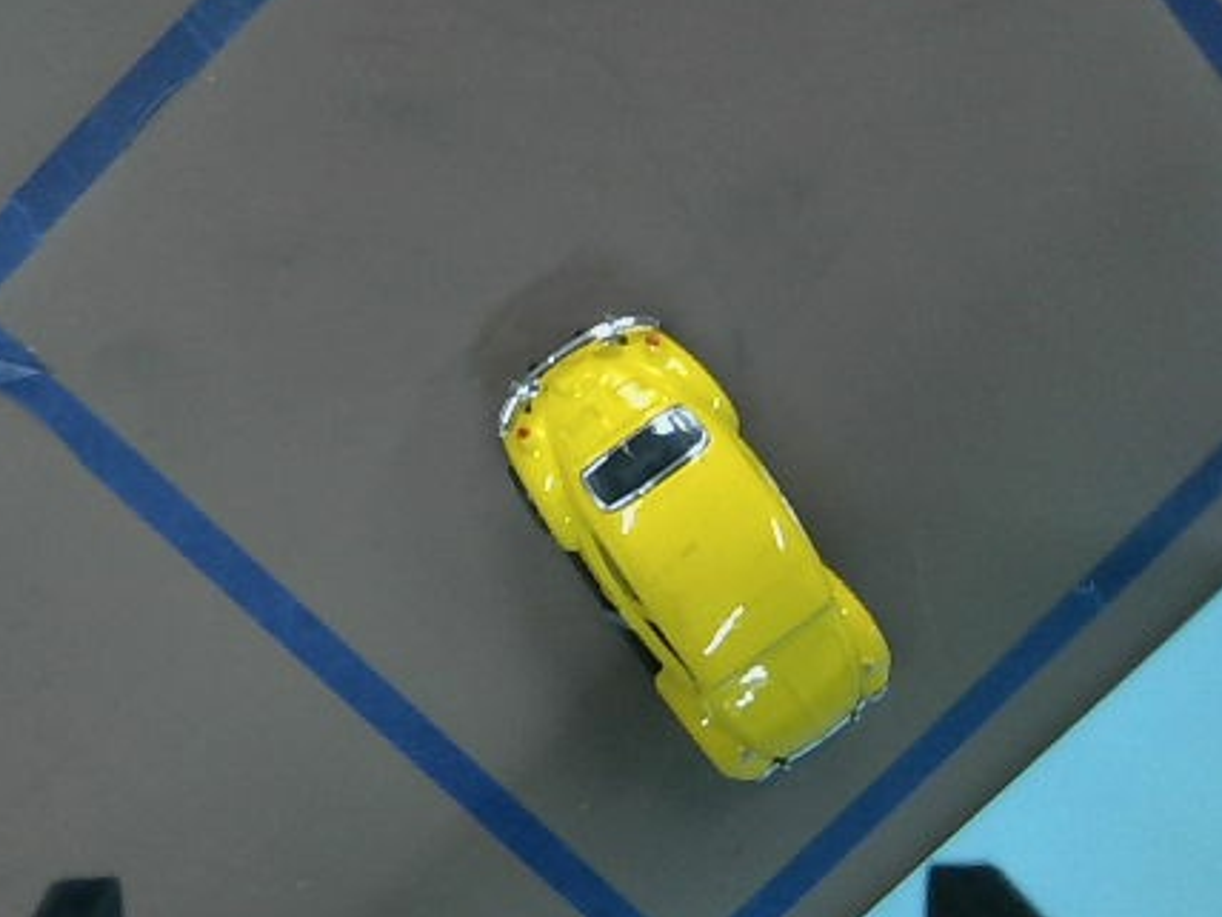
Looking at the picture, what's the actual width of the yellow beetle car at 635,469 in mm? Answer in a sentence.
It measures about 42 millimetres.
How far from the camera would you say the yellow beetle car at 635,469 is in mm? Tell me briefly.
About 267 millimetres from the camera.
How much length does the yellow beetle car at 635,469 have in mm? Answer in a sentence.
It comes to about 101 millimetres.
